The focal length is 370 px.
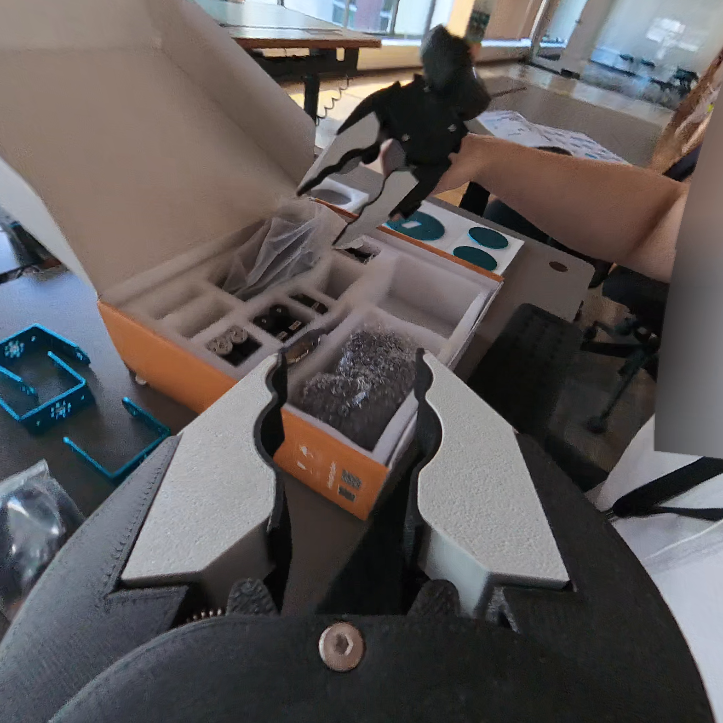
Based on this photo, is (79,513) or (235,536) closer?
(235,536)

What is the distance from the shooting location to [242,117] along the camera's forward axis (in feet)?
1.736

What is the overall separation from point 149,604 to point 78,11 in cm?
64.9

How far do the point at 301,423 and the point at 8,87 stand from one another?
0.455 meters

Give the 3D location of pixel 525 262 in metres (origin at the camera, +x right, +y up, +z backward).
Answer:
(0.308, 0.180, -0.716)

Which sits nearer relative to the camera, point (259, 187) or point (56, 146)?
point (56, 146)

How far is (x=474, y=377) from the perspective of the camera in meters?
0.437

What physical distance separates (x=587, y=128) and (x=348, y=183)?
1097 mm

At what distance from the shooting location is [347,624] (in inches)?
1.96

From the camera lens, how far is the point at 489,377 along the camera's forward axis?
17.25 inches

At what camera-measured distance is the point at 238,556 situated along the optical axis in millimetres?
64

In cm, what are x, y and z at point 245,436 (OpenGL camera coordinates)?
(-2.9, -1.9, -9.1)

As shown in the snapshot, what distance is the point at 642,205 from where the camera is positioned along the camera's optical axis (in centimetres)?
42.5

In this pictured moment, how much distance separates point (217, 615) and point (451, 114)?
0.412 m

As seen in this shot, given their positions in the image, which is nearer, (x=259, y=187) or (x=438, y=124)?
(x=438, y=124)

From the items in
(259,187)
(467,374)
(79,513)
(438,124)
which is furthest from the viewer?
(259,187)

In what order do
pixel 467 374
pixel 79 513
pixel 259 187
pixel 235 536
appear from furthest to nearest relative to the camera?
pixel 259 187 > pixel 467 374 > pixel 79 513 > pixel 235 536

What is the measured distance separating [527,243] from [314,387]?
642mm

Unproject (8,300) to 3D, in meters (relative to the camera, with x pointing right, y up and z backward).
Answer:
(-0.394, 0.065, -0.412)

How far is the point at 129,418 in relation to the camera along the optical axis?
337 millimetres

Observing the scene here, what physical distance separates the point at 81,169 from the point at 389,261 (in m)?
0.339

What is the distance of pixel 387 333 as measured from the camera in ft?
1.264

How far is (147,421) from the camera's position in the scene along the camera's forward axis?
0.326 m
